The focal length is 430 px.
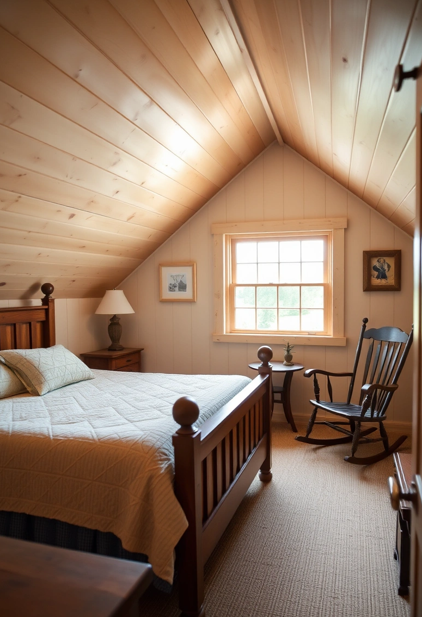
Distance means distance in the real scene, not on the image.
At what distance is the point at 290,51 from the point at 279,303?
9.02 feet

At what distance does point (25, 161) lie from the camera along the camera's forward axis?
245cm

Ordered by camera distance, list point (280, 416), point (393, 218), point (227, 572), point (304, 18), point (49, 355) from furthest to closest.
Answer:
point (280, 416) > point (393, 218) > point (49, 355) > point (227, 572) > point (304, 18)

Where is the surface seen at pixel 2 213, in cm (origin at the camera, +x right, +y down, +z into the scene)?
(-131, -59, 274)

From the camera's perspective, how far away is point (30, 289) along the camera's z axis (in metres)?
3.76

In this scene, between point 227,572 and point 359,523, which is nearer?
point 227,572

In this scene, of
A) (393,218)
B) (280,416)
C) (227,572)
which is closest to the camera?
(227,572)

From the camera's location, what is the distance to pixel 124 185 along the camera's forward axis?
10.7ft

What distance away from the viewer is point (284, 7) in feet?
5.85

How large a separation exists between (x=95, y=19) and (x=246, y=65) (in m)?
1.15

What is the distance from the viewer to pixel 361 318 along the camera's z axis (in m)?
4.21

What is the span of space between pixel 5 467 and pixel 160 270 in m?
3.15

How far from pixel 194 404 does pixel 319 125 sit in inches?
87.1

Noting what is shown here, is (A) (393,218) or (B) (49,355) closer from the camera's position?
(B) (49,355)

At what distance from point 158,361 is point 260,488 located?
2.23 m

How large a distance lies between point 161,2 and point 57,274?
7.96ft

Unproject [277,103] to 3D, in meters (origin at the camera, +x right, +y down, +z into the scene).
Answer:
(0.50, -1.52, 3.23)

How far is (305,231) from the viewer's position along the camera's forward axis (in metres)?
4.36

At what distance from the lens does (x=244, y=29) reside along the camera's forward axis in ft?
7.69

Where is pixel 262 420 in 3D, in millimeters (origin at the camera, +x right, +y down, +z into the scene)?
(369, 809, 3113)

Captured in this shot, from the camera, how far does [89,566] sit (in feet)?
2.97

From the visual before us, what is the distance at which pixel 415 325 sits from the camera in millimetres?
1110

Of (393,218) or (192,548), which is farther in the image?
(393,218)
